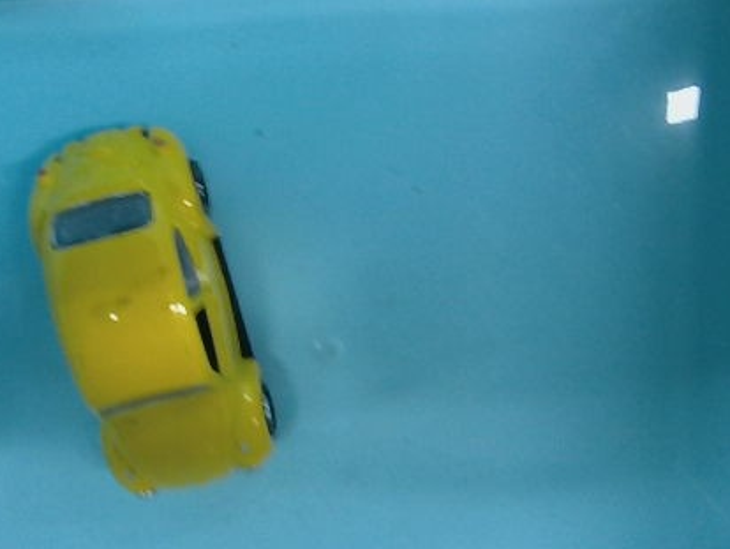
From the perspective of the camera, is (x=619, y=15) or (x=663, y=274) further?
(x=663, y=274)

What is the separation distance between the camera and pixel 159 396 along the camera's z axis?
0.213 meters

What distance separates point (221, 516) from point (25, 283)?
9.5 cm

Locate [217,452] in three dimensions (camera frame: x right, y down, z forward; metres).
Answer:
(-0.041, 0.050, 0.230)

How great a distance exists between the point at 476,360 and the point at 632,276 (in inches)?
2.07

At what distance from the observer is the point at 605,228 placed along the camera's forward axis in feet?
0.797

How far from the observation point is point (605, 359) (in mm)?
254

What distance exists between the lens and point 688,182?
9.47 inches

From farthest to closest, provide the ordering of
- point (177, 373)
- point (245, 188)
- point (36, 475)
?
1. point (36, 475)
2. point (245, 188)
3. point (177, 373)

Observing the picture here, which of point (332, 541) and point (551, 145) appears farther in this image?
point (332, 541)

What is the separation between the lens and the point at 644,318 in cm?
25.1

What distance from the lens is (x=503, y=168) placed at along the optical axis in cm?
23.6

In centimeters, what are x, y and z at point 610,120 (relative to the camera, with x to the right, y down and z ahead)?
(7.0, -4.4, 23.4)

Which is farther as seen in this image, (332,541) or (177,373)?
(332,541)

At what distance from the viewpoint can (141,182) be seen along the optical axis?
0.671 ft

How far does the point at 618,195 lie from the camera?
240 mm

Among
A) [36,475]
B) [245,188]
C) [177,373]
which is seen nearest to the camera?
[177,373]

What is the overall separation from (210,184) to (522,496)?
138mm

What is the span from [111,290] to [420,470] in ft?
0.381

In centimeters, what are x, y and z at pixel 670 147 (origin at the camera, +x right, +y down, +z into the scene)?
(8.8, -3.7, 23.8)

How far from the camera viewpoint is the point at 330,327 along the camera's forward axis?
9.70 inches

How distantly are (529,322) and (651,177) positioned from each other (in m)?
0.055
